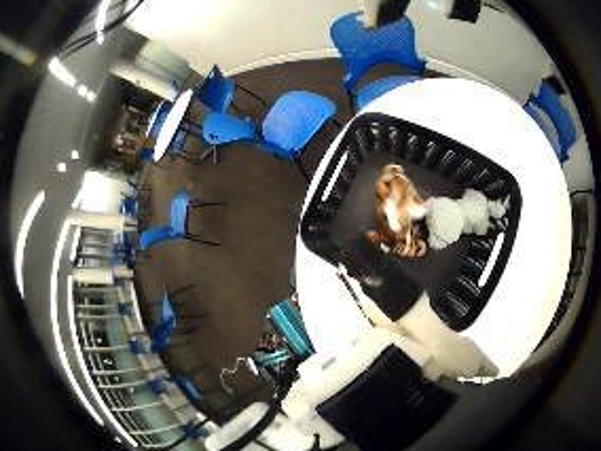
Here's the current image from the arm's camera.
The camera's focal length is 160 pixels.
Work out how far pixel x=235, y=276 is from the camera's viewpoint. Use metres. about 1.69 metres
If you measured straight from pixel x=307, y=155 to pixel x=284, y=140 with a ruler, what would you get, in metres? about 0.65 metres
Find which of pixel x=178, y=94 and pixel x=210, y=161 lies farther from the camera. pixel x=178, y=94
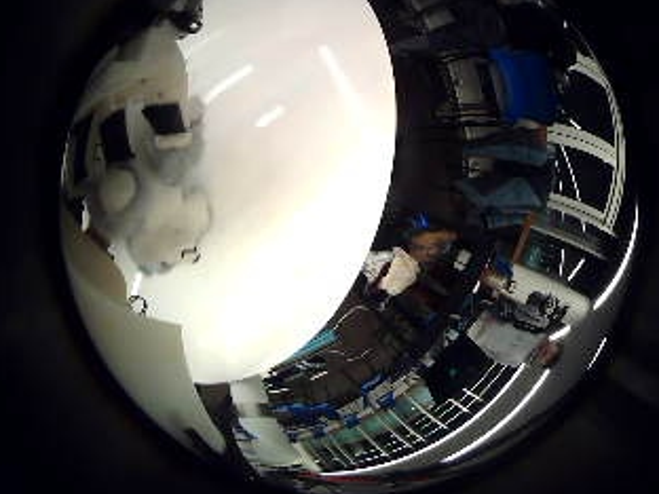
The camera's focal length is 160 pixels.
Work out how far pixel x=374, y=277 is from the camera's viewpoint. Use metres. about 1.17 metres
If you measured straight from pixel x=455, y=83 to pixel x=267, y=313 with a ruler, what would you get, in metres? about 2.62 metres
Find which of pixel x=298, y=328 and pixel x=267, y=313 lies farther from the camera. pixel x=298, y=328
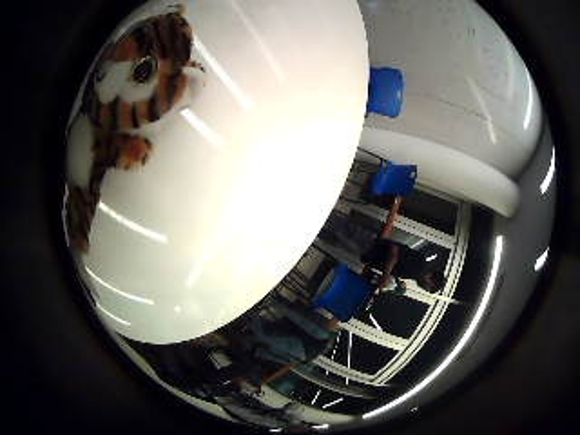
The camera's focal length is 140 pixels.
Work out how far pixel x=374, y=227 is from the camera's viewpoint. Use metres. about 2.42 metres
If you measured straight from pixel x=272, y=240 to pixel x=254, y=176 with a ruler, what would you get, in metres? about 0.14 metres
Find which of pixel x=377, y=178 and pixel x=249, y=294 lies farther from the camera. pixel x=377, y=178
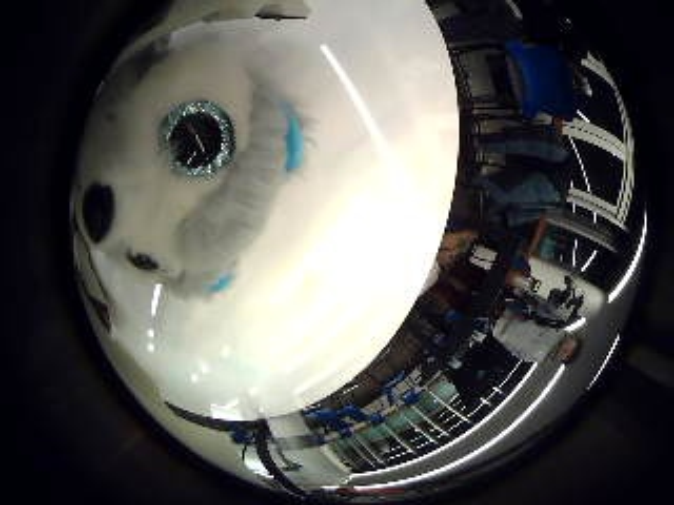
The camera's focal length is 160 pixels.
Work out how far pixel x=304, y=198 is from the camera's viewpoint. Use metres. about 0.09 metres
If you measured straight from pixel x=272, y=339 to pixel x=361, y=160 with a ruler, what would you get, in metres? about 0.16 metres
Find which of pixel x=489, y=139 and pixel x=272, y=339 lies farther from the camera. pixel x=489, y=139
